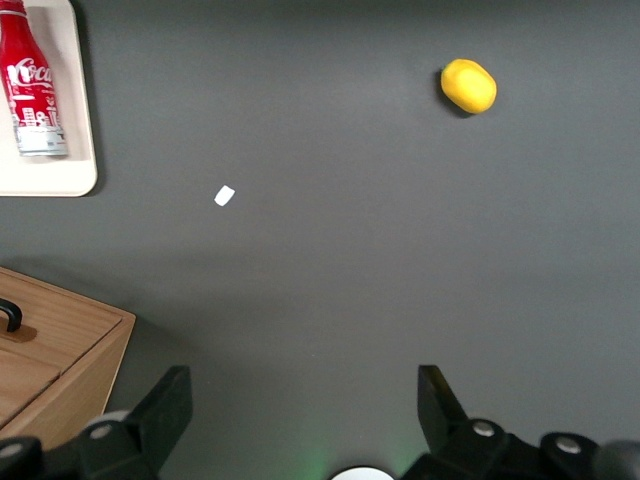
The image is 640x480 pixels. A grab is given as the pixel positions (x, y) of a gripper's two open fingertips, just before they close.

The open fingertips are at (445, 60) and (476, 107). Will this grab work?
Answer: No

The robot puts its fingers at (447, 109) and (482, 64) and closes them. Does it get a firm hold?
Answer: Yes

